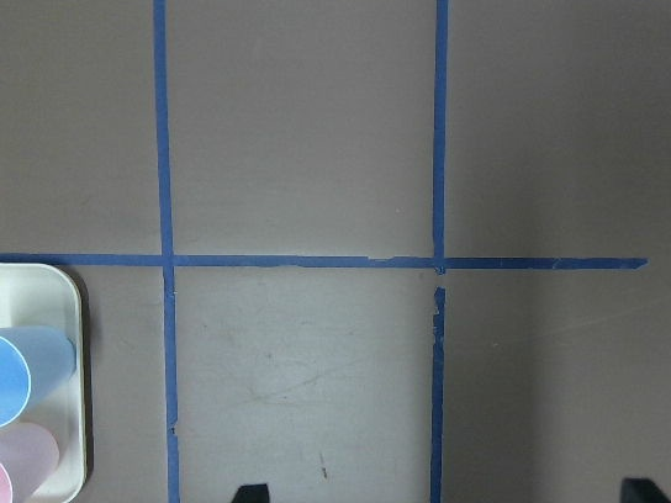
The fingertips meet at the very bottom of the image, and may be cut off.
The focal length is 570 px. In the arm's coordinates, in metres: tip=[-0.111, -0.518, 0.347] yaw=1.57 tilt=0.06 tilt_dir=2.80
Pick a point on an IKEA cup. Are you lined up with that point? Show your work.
IKEA cup: pixel (37, 354)
Going straight down, the gripper lands at: (408, 329)
Gap right in the image ~ -0.295 m
Gap up in the image ~ -0.006 m
Image right, in the arm's axes = (cos(yaw), sin(yaw)) = (cos(1.57), sin(1.57)) = (0.001, 1.000)
Image up, in the arm's axes = (-sin(yaw), cos(yaw)) = (-1.000, 0.001)
Move = gap right * image right + gap up * image up = -0.295 * (0.001, 1.000) + (-0.006) * (-1.000, 0.001) = (0.006, -0.295) m
Goal = tip + move = (-0.111, -0.518) + (0.006, -0.295) = (-0.105, -0.813) m
Length of the move = sqrt(0.006**2 + (-0.295)**2) = 0.295 m
Lined up (within 0.02 m)? 0.295 >= 0.02, so no
